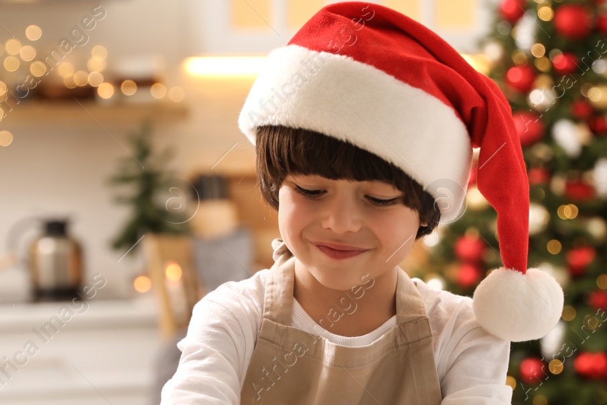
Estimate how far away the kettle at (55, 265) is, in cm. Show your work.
Opposite edges: (54, 219), (57, 300)
Real size ≈ 24.5 cm
Apparent size = sqrt((57 - 54)^2 + (300 - 219)^2) = 81 px
Focal length ≈ 990 px
Depth = focal length * real size / apparent size = 990 * 24.5 / 81 = 299.4 cm
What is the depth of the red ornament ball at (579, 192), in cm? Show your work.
Opposite edges: (564, 190), (594, 190)
Real size ≈ 7.4 cm
Apparent size = 594 - 564 = 30 px
Depth = focal length * real size / apparent size = 990 * 7.4 / 30 = 244.2 cm
